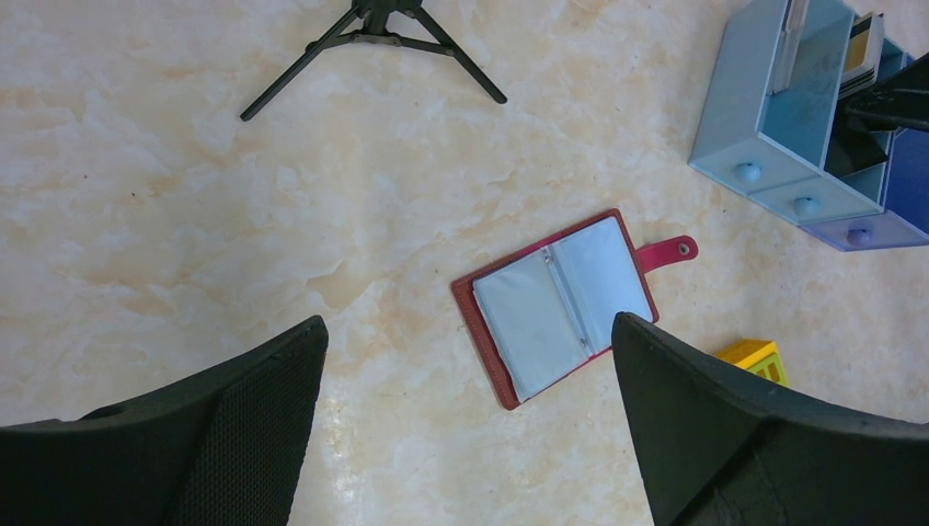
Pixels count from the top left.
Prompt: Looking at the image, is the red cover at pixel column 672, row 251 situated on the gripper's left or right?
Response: right

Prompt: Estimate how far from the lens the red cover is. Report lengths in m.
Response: 0.396

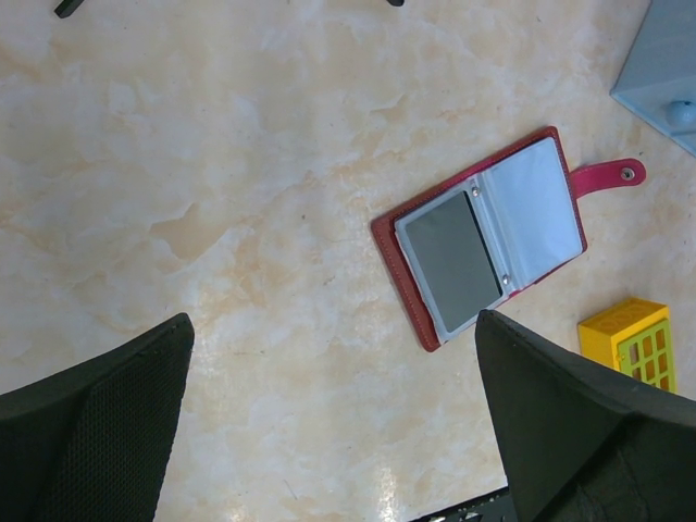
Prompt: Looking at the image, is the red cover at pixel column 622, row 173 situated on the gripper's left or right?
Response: right

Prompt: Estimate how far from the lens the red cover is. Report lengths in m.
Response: 0.339

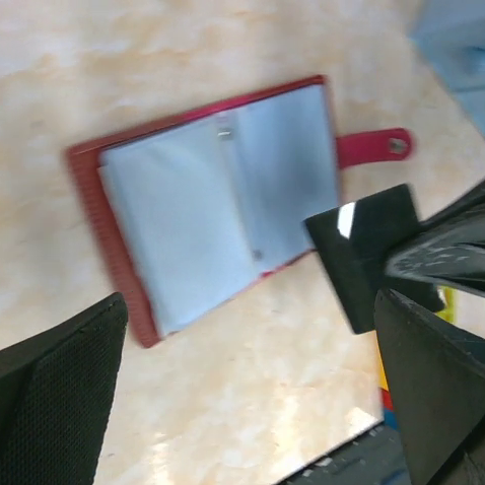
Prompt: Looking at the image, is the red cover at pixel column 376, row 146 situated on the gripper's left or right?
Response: right

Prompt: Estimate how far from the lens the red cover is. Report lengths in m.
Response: 0.282

